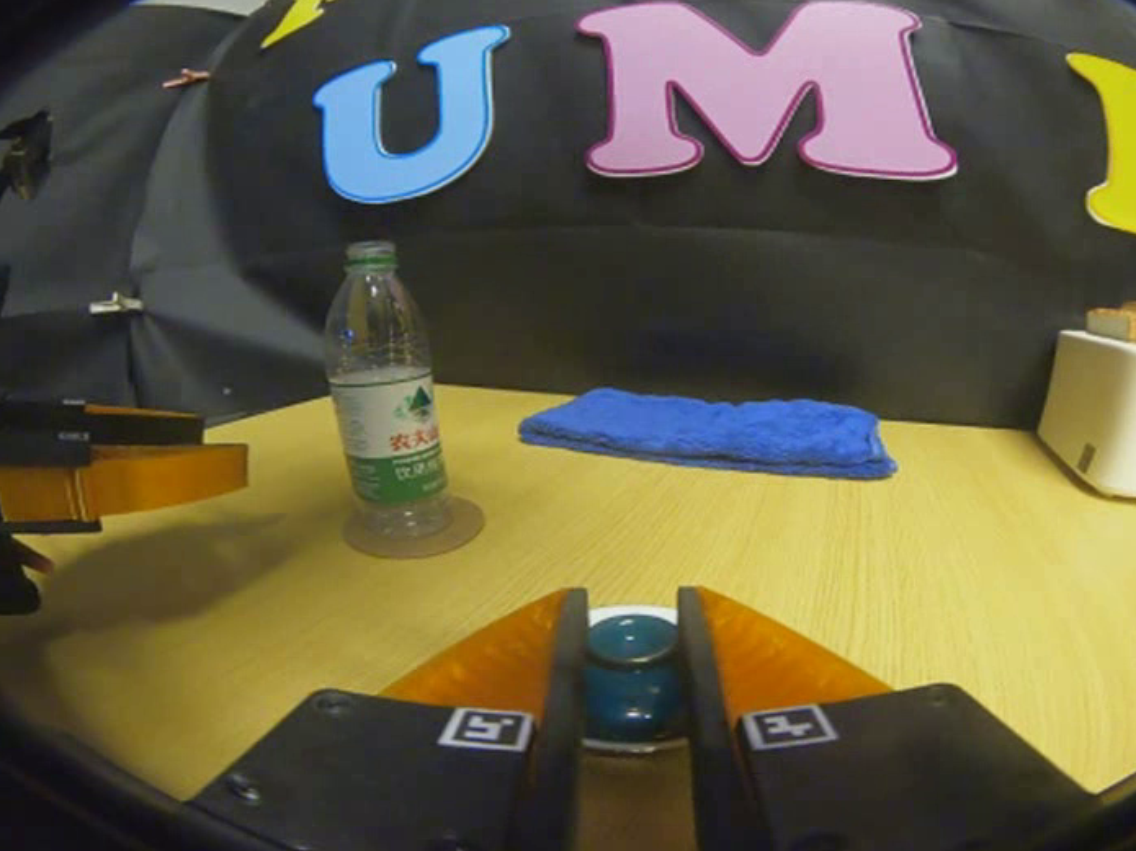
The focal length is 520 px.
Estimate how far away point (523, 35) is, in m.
0.499
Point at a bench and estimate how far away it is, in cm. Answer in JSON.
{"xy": [970, 575], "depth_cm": 25.3}
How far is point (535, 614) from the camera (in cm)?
12.6
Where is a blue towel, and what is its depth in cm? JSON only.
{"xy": [710, 433], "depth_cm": 49.4}
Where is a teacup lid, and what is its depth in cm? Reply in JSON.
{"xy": [630, 681], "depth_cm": 10.8}
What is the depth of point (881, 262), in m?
0.500
